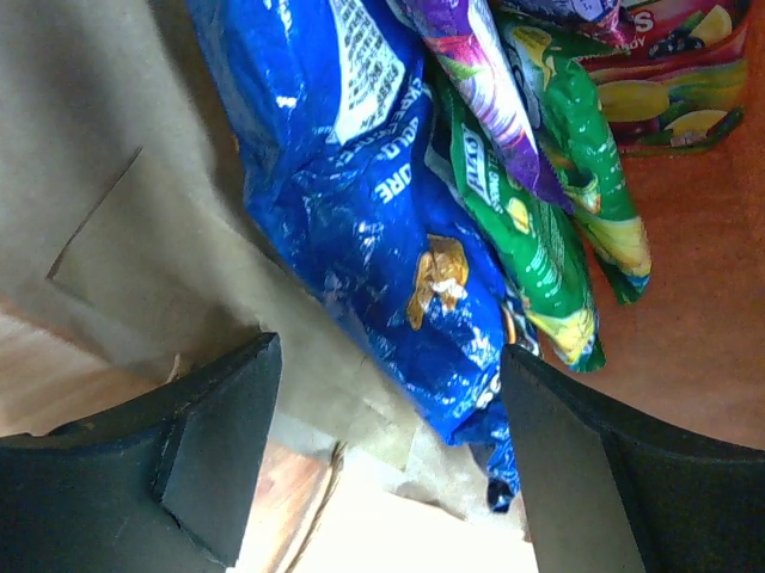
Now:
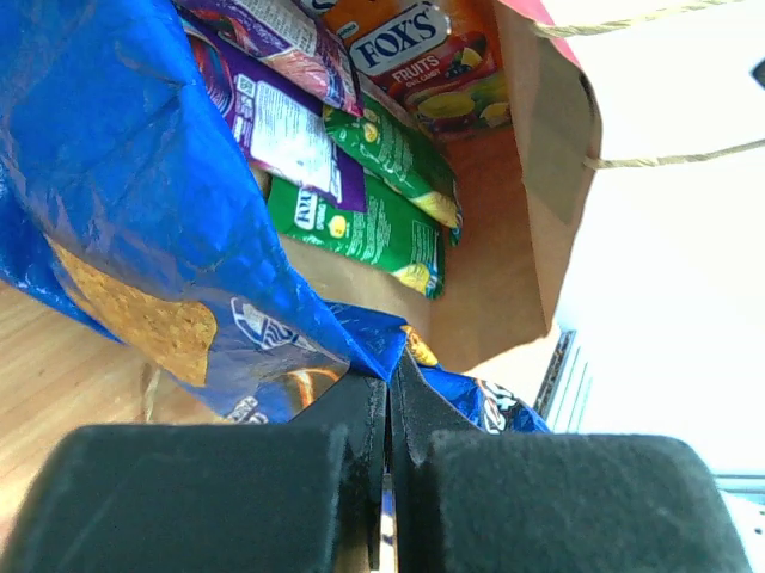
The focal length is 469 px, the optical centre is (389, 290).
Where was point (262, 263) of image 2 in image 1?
moved
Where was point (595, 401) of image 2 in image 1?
hidden
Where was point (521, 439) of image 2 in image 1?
on the gripper
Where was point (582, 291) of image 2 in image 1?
hidden
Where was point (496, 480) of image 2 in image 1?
on the gripper
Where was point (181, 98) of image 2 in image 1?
moved
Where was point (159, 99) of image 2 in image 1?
moved
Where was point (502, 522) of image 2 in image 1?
on the gripper
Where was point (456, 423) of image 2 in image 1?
on the gripper
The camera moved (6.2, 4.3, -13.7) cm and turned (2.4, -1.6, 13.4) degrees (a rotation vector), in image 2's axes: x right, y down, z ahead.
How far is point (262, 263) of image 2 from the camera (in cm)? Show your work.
Same point in image 1: it moved, so can't triangulate
Depth by eye ≈ 10.0 cm
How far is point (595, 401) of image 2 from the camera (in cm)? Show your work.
Same point in image 1: hidden, so can't triangulate
Depth by eye ≈ 68.6 cm
